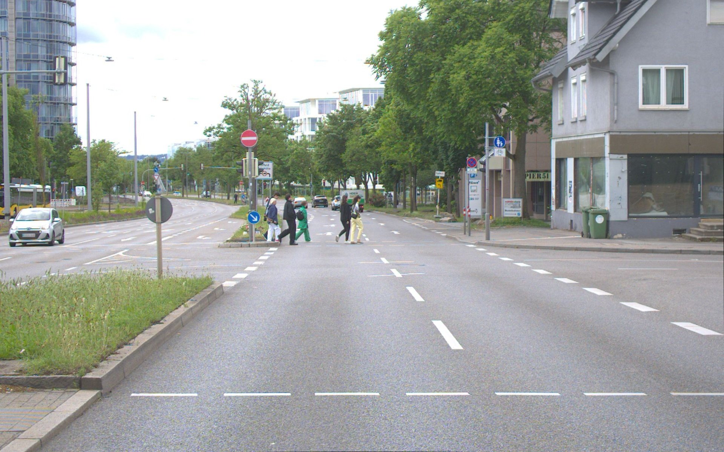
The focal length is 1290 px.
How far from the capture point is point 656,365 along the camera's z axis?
12.0 m

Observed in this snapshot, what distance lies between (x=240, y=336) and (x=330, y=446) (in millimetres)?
6221

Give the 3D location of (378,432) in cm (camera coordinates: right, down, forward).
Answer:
(12, 138, 848)

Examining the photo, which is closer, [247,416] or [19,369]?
[247,416]

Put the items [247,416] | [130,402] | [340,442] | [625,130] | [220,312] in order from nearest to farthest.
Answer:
[340,442]
[247,416]
[130,402]
[220,312]
[625,130]

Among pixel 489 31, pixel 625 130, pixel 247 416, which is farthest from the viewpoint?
pixel 489 31

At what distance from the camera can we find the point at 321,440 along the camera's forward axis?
8.25 metres

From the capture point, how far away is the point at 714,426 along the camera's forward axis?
888cm

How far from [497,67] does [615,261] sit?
2663 cm

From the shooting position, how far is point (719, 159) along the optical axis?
43785 mm

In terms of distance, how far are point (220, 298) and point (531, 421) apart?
9.54 m

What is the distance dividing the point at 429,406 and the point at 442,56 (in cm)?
5227

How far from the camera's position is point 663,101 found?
43832 millimetres

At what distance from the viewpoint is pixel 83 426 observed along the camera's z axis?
8649 mm

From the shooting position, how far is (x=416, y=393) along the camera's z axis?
10261mm

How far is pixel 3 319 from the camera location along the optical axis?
13.0 meters

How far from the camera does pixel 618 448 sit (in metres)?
8.04

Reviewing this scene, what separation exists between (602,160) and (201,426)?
130 feet

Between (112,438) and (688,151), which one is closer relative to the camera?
(112,438)

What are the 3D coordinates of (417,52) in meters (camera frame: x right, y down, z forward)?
(2.76, -8.00, 61.47)

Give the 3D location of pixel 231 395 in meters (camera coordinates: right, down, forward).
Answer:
(-1.00, 1.35, 10.07)

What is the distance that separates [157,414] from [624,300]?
1177 cm

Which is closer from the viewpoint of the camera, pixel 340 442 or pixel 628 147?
pixel 340 442
